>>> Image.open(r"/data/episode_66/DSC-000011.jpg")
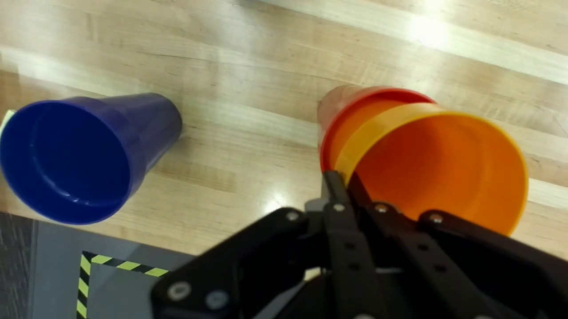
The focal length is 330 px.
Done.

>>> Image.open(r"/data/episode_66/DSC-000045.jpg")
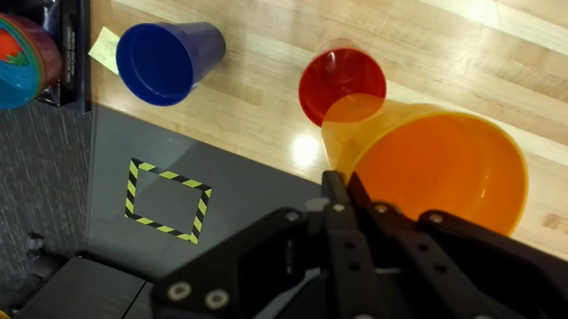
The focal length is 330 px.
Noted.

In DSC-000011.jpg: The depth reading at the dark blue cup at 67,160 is 26cm.
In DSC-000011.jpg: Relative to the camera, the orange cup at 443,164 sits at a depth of 21cm.
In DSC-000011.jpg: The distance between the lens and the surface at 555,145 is 36cm.
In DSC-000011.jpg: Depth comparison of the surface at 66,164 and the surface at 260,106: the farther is the surface at 260,106.
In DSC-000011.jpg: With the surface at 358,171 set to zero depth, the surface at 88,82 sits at 13cm.
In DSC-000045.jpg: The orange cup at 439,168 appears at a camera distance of 21cm.
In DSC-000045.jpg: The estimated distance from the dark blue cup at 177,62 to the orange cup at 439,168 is 36cm.
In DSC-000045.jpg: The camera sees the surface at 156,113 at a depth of 55cm.
